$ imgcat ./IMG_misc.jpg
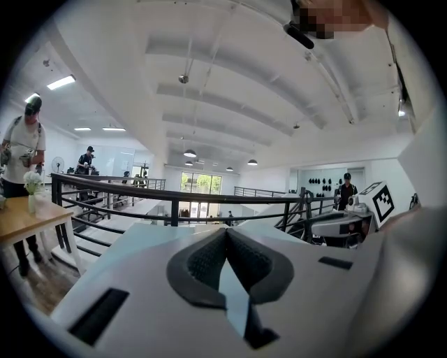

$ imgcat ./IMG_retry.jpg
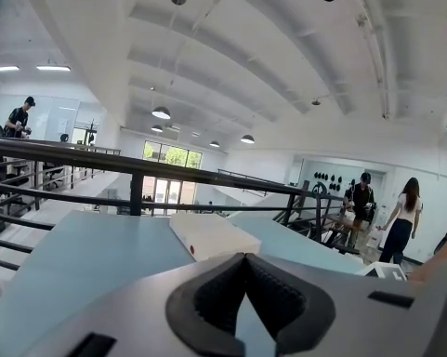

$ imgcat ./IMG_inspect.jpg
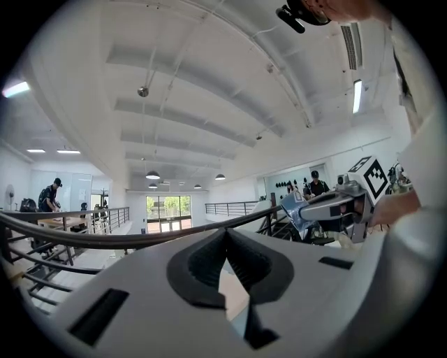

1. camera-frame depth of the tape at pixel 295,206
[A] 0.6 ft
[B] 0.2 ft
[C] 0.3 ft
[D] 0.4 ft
[A] 0.6 ft
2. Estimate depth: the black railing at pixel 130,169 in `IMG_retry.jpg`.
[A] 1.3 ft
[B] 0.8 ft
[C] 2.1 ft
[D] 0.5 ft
[C] 2.1 ft
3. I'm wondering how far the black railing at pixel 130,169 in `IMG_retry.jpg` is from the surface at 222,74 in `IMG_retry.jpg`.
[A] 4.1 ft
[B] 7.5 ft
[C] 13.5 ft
[C] 13.5 ft
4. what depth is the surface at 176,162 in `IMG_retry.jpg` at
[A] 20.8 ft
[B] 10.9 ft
[A] 20.8 ft
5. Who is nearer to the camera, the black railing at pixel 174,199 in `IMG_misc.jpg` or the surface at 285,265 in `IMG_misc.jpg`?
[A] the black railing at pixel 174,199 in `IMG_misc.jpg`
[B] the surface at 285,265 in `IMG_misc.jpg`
[B] the surface at 285,265 in `IMG_misc.jpg`
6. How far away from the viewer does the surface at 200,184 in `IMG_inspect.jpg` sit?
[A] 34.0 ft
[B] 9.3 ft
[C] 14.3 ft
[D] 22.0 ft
[D] 22.0 ft
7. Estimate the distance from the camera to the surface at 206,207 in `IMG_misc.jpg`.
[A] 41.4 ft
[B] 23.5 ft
[B] 23.5 ft
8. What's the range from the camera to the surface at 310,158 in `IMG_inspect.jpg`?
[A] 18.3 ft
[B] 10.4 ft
[B] 10.4 ft
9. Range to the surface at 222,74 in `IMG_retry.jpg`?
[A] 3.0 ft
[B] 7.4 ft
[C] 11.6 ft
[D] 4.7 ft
[C] 11.6 ft
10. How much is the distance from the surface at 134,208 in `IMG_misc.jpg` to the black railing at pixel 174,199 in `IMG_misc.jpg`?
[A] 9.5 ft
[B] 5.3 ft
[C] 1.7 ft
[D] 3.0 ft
[A] 9.5 ft
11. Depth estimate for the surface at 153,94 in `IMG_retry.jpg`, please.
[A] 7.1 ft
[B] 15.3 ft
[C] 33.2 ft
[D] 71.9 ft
[B] 15.3 ft
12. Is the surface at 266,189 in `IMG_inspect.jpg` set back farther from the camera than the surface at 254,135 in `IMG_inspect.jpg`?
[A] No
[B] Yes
[B] Yes
